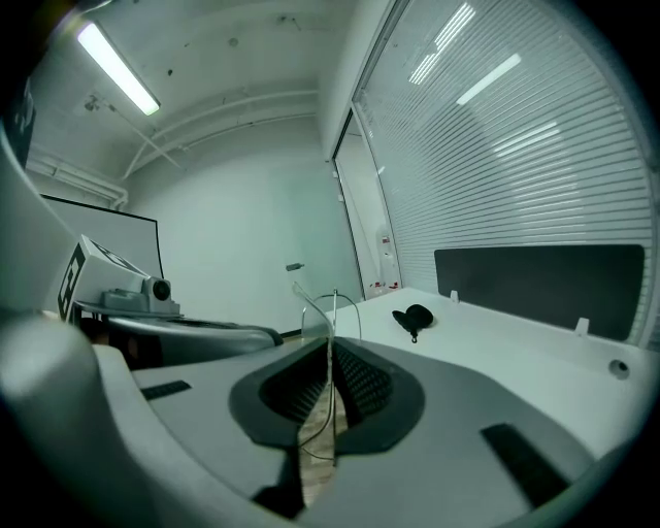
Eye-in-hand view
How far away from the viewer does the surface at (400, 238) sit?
93.3 cm
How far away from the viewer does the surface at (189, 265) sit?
161.5 cm
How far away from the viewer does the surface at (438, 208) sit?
59.2 cm
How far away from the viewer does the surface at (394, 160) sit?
78.0 cm
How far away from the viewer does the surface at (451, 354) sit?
31.9 cm
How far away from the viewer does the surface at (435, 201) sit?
59.8 cm
